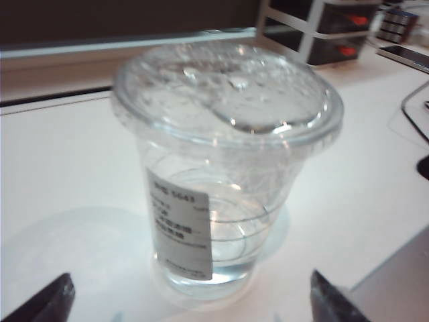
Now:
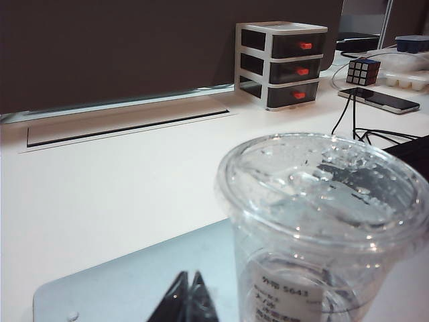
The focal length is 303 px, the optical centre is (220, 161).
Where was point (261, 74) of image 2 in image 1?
[304, 18]
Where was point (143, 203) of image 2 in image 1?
hidden
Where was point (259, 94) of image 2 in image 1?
[295, 46]
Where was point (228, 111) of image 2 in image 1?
hidden
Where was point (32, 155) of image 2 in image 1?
out of view
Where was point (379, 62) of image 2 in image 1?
[417, 16]
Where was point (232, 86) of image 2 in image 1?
[249, 31]
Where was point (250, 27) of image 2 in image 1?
out of view
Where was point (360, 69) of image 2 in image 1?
[397, 23]
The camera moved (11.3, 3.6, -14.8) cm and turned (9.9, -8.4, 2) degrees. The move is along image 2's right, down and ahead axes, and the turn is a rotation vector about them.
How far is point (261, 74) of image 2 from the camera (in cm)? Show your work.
In image 1: (304, 18)
Lens distortion: small
Corrected for the turn = (304, 18) rotated by (-9.9, 8.4, -2) degrees = (343, 69)
Shift in x = 343 - 261 = 82 px
Pixels from centre = 343 - 220 = 123 px
Depth = (focal length * move right - pixels from centre * move ahead) / shift = (303 * 11.3 - 123 * (-14.8)) / 82 = (3423.9 - (-1820.4)) / 82 = 5244.3 / 82 = 64.0 cm
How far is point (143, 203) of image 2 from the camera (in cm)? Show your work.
In image 1: hidden, so can't triangulate
Depth by eye: about 35.9 cm
